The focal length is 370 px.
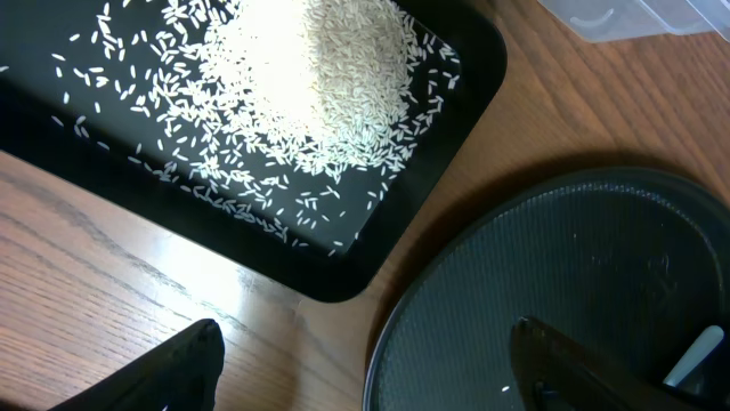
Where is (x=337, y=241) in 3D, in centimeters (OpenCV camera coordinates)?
(-2.1, 2.4, 25.9)

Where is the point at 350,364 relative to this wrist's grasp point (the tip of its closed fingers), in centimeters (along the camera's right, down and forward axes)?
(-1.2, 9.1, 19.6)

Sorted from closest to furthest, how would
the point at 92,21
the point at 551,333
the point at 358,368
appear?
the point at 551,333 < the point at 92,21 < the point at 358,368

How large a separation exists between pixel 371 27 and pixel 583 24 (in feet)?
0.477

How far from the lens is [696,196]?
291 millimetres

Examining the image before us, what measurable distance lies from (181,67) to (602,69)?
0.917ft

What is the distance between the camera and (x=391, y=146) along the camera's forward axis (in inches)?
9.72

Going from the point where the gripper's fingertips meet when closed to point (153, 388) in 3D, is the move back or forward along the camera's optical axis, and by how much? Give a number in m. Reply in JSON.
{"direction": "back", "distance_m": 0.030}

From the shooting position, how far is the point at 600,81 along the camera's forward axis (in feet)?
0.862

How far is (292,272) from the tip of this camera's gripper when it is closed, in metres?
0.149

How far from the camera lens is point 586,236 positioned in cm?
29.1

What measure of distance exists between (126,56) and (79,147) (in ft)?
0.195

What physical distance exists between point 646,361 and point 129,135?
1.494 feet

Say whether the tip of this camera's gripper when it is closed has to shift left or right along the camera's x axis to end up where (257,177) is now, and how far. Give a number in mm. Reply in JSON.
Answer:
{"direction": "left", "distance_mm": 70}

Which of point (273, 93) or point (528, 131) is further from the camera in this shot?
point (528, 131)

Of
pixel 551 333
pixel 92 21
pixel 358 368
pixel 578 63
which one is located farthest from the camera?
pixel 358 368

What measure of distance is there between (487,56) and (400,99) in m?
0.057

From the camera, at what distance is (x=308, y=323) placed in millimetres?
275

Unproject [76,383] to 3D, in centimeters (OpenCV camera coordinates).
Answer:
(-20.3, 12.3, 25.6)

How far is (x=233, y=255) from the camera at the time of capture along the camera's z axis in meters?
0.222

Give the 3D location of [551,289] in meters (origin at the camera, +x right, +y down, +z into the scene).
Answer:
(0.149, 0.067, 0.299)

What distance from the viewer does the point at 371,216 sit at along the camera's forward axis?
0.843 ft

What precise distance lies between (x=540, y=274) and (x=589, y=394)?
0.250 m

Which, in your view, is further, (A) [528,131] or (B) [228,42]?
(A) [528,131]

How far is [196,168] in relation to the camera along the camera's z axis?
23.0cm

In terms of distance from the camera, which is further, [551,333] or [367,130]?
[367,130]

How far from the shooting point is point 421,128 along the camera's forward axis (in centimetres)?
24.7
